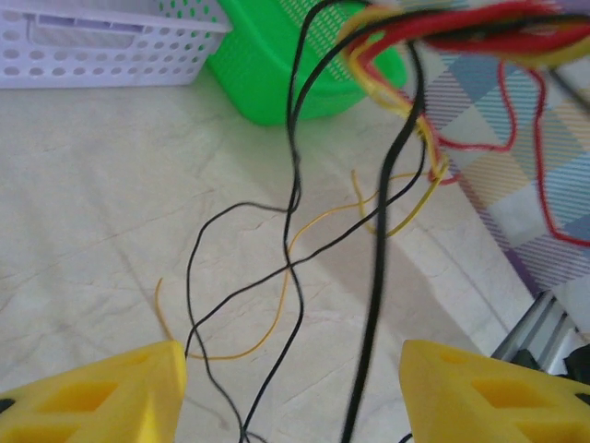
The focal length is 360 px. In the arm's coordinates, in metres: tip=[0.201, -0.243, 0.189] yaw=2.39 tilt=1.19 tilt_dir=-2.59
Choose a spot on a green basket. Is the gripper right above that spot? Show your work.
Green basket: at (251, 64)
Going straight down, the gripper lands at: (127, 435)
Offset right in the picture: about 0.016 m
Offset up in the picture: about 0.296 m
Picture right, in the arm's axes = (cos(yaw), sin(yaw)) = (cos(2.39), sin(2.39)) = (-0.731, 0.683)
Picture up, in the arm's axes = (-sin(yaw), cos(yaw)) = (-0.683, -0.731)
Move = offset right * picture right + offset up * picture up = 0.016 * (-0.731, 0.683) + 0.296 * (-0.683, -0.731) = (-0.214, -0.205) m
New position = tip + move = (0.201, -0.243) + (-0.214, -0.205) = (-0.013, -0.448) m
Length of the move = sqrt((-0.214)^2 + (-0.205)^2) = 0.296 m
Lined up (within 0.02 m)? 0.296 >= 0.02, so no
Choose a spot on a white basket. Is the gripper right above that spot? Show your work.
White basket: at (58, 43)
Going straight down, the gripper lands at: (127, 435)
Offset right in the picture: about -0.119 m
Offset up in the picture: about 0.223 m
Picture right, in the arm's axes = (cos(yaw), sin(yaw)) = (cos(2.39), sin(2.39)) = (-0.731, 0.683)
Picture up, in the arm's axes = (-sin(yaw), cos(yaw)) = (-0.683, -0.731)
Move = offset right * picture right + offset up * picture up = -0.119 * (-0.731, 0.683) + 0.223 * (-0.683, -0.731) = (-0.065, -0.244) m
New position = tip + move = (0.201, -0.243) + (-0.065, -0.244) = (0.136, -0.487) m
Length of the move = sqrt((-0.065)^2 + (-0.244)^2) = 0.253 m
Lined up (within 0.02 m)? 0.253 >= 0.02, so no
